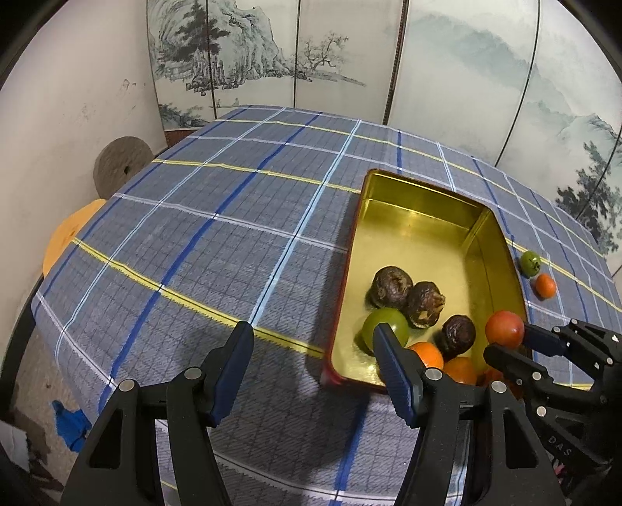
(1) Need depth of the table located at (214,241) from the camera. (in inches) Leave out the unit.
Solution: 9.5
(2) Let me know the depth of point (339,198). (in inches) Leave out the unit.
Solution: 11.7
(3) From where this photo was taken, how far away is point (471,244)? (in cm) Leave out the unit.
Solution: 26.3
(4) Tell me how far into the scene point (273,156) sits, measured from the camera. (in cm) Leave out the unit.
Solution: 36.3
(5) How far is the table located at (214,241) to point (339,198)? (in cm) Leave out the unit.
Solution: 16.3
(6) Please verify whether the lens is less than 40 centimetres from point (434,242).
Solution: Yes
